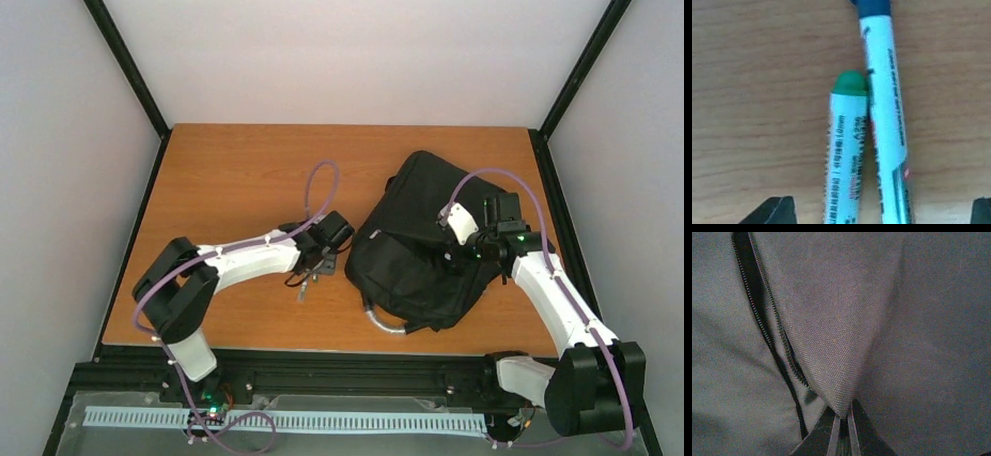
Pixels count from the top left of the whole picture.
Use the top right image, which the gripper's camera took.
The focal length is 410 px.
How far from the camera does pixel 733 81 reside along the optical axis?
145 millimetres

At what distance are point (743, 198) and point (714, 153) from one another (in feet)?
0.061

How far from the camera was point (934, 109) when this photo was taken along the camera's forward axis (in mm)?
134

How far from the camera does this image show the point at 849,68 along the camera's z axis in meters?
0.138

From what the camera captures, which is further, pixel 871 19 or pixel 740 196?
pixel 740 196

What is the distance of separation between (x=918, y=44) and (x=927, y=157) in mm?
38

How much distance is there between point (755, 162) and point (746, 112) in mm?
17

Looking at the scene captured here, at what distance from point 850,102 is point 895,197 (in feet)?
0.105

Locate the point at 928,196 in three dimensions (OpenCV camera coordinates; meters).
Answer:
(0.029, 0.028, 0.136)

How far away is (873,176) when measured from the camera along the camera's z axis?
138 mm

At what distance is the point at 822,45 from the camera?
139 millimetres

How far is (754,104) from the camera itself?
14.4 cm

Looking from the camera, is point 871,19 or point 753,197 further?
point 753,197

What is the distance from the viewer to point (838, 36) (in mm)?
137

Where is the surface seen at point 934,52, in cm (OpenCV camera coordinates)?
(3.1, -2.0, 13.2)

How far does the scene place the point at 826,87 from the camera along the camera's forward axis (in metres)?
0.139
